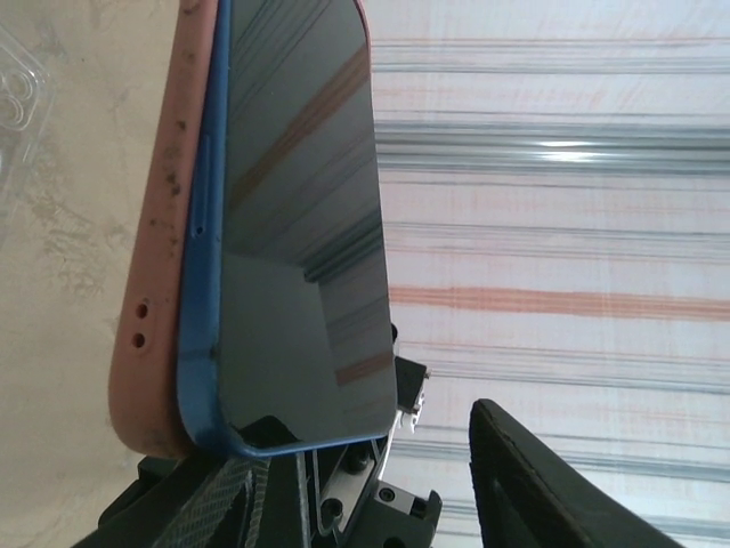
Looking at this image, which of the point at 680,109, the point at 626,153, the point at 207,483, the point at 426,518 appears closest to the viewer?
the point at 207,483

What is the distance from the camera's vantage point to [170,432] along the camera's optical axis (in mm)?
72

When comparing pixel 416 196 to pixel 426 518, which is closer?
pixel 426 518

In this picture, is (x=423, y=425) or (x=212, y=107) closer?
(x=212, y=107)

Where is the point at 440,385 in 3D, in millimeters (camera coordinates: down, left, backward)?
(170, -120, -661)

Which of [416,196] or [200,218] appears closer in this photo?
[200,218]

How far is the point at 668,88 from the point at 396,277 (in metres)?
0.46

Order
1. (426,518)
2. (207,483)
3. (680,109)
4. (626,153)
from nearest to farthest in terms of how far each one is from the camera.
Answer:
(207,483) < (426,518) < (680,109) < (626,153)

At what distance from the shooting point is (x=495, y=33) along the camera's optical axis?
53.3 centimetres

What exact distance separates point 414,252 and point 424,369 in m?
0.51

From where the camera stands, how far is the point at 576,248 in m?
0.70

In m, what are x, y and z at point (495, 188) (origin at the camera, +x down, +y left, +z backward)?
(-0.135, -0.223, -0.732)

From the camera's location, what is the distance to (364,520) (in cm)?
15.0

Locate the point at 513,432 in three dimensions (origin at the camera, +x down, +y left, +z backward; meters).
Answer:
(0.030, -0.029, -0.083)

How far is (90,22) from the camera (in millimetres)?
357

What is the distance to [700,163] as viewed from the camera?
703 mm

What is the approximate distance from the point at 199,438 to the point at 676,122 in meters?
0.81

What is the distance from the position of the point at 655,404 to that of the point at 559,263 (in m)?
0.24

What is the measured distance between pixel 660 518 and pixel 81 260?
29.77 inches

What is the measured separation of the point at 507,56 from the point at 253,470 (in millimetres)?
609

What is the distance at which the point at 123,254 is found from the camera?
41.3cm

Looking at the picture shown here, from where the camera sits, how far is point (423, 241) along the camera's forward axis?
2.361 feet

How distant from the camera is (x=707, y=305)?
2.163 feet
